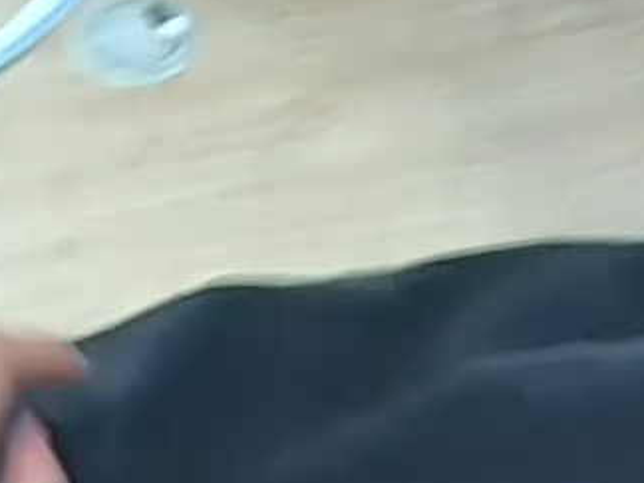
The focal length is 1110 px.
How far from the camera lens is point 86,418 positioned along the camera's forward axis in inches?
15.75

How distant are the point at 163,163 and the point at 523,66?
0.643 ft

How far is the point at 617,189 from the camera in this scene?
0.57 meters

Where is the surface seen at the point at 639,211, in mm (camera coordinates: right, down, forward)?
(149, -13, 565)

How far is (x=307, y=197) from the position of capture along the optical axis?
1.838 feet

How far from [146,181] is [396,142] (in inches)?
5.11

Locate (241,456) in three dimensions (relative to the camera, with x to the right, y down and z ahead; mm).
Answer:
(-31, 81, 418)

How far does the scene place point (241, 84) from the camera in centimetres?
59.3

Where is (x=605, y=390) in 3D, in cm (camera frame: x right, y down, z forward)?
(10.5, 5.7, 43.8)

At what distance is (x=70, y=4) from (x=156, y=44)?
5.8 cm

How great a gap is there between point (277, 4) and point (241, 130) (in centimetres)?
8.6

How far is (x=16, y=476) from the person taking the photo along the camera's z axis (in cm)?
31.5

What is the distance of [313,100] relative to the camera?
592 mm

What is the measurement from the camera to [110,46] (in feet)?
1.96

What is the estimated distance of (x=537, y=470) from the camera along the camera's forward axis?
42.4 cm

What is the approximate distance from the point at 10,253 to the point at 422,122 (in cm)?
22.1

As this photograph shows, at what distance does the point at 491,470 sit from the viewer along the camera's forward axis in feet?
1.39
